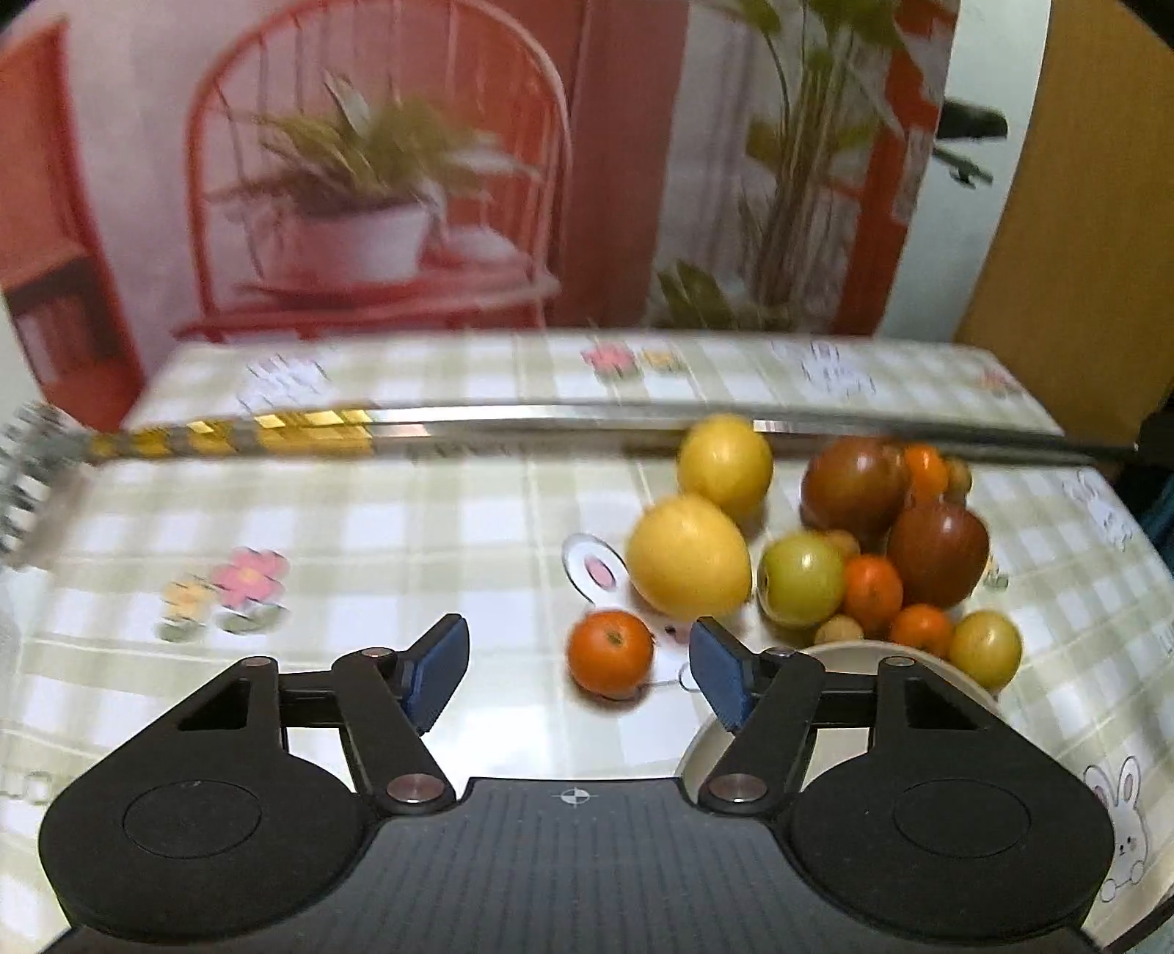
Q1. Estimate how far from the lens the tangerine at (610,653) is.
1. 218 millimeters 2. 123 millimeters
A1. 1

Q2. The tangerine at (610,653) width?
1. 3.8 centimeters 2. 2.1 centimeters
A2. 1

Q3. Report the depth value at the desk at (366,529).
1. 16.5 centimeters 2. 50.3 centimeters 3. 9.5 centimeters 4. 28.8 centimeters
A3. 4

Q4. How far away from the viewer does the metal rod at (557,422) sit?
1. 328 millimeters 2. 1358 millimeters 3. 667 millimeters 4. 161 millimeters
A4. 1

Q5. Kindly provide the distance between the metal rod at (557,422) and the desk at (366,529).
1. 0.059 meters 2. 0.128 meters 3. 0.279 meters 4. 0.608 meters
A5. 2

